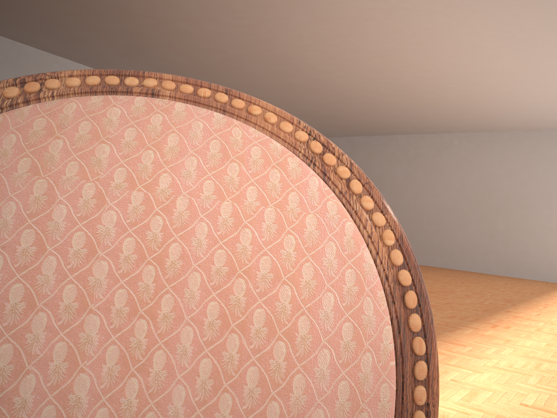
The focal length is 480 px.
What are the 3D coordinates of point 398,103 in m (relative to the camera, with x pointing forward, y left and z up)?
(11.68, -2.91, 2.69)

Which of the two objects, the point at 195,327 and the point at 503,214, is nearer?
the point at 195,327

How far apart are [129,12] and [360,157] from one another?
9826 millimetres

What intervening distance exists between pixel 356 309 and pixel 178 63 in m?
10.7

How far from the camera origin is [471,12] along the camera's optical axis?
669cm

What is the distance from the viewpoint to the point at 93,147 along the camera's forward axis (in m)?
0.29

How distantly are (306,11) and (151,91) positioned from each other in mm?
7452

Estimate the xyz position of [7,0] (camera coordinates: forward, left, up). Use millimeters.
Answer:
(7826, 4399, 3471)

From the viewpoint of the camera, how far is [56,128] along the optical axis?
0.29 metres

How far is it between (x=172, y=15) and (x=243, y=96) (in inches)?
324

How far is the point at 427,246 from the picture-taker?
14.5m

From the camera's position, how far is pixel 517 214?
13.1 metres

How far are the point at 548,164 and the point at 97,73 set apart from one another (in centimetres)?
1443

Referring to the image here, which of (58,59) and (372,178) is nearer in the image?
(58,59)

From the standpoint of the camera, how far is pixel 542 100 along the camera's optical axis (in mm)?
10319

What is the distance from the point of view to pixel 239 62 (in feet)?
32.0

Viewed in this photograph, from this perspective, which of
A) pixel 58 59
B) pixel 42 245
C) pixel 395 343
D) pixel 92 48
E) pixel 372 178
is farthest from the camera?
pixel 372 178

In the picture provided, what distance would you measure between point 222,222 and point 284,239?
0.12 ft

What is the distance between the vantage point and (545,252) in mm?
12632

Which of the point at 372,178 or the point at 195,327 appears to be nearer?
the point at 195,327

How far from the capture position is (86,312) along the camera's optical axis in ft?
0.87

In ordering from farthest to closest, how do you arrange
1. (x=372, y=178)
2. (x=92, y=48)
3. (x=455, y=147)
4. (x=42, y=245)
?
(x=372, y=178) > (x=455, y=147) > (x=92, y=48) > (x=42, y=245)

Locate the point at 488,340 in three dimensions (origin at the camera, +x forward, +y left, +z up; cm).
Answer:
(419, -182, -109)
